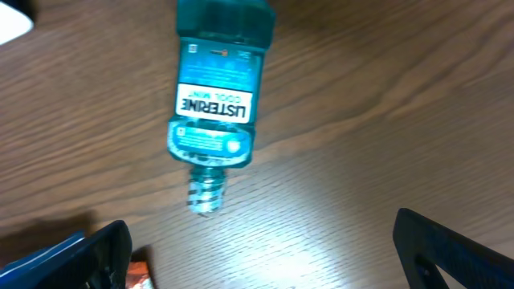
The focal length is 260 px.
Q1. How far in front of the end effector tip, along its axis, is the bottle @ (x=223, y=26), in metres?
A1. Around 0.143m.

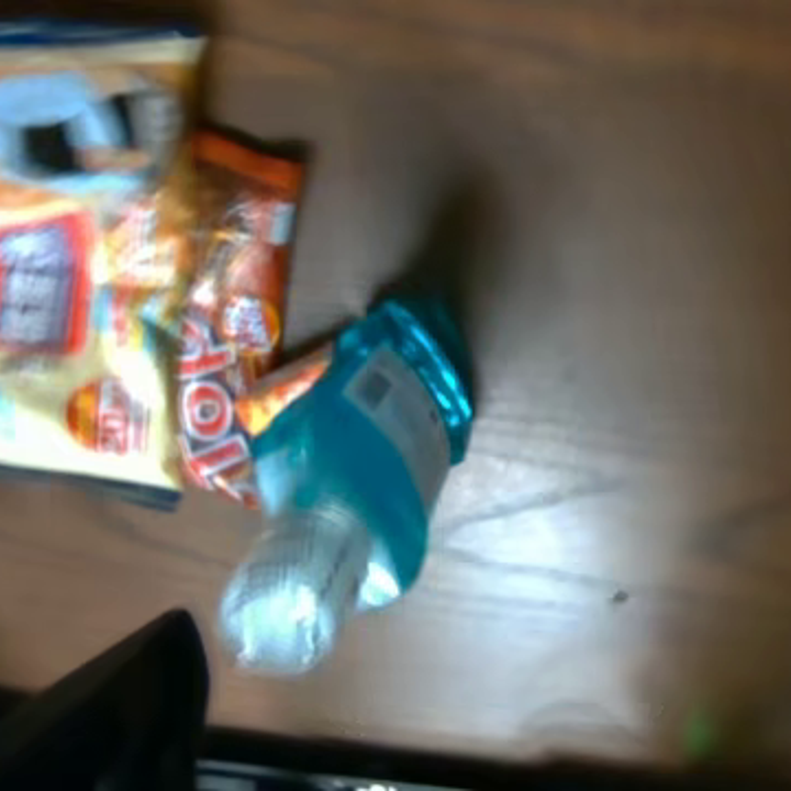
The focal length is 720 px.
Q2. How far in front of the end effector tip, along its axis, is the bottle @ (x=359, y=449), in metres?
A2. Around 0.128m.

